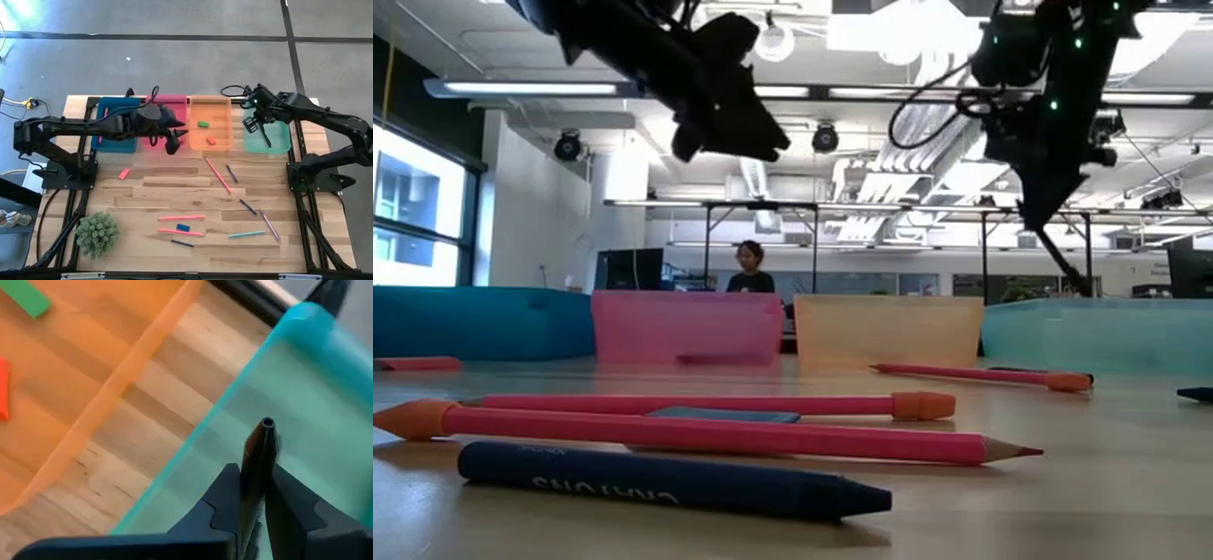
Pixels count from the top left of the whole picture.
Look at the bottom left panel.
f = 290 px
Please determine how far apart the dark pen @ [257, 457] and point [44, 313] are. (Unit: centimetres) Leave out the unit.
25.5
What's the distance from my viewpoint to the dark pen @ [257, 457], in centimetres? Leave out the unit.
8.8
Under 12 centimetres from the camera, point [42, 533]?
No
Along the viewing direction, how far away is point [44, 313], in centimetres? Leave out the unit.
27.0
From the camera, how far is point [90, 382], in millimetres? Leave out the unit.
265
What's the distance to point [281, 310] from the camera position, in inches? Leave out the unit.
10.6
